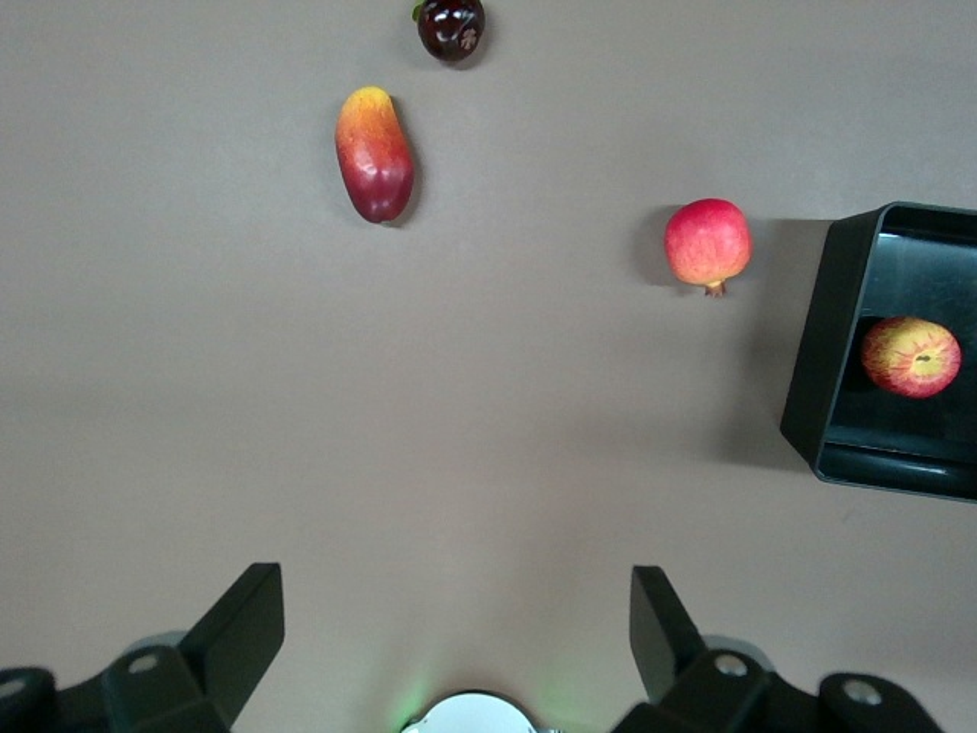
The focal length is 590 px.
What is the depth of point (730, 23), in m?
0.54
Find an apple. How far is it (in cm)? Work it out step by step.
Pixel: (913, 356)
Opposite edges: (900, 394), (920, 320)
Size in pixels = sqrt((920 - 900)^2 + (394 - 320)^2) = 77 px
True size: about 6.8 cm
Distance = focal length * true size / size in pixels = 590 * 6.8 / 77 = 52.1 cm
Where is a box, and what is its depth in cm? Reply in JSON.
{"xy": [838, 335], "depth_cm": 50.7}
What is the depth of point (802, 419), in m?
0.56
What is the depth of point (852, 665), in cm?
66.2
